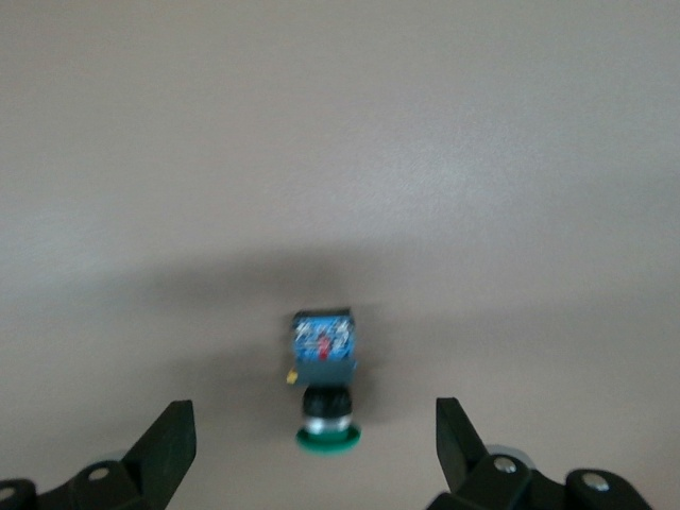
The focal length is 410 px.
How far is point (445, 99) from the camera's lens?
0.792 feet

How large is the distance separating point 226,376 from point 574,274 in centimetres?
22.2

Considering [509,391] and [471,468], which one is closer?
[471,468]

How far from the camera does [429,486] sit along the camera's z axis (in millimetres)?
259

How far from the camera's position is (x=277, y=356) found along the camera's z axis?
25.4 centimetres

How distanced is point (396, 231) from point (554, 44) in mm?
142

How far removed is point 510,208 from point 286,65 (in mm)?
158

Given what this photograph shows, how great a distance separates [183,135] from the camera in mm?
246

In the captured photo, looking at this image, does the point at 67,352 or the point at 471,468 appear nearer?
the point at 471,468

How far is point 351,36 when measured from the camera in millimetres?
240

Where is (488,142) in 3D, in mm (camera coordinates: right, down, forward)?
(86, -67, 243)

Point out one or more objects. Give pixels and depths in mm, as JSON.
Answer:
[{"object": "button", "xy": [323, 384], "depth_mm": 233}]

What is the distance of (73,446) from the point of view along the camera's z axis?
26.1cm

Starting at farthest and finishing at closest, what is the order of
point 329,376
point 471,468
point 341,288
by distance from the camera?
point 341,288 → point 329,376 → point 471,468

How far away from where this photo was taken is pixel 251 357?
0.836ft

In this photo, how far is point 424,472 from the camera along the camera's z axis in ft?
0.85

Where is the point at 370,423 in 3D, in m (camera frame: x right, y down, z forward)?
(0.017, 0.104, 0.256)

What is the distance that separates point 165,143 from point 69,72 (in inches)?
2.80
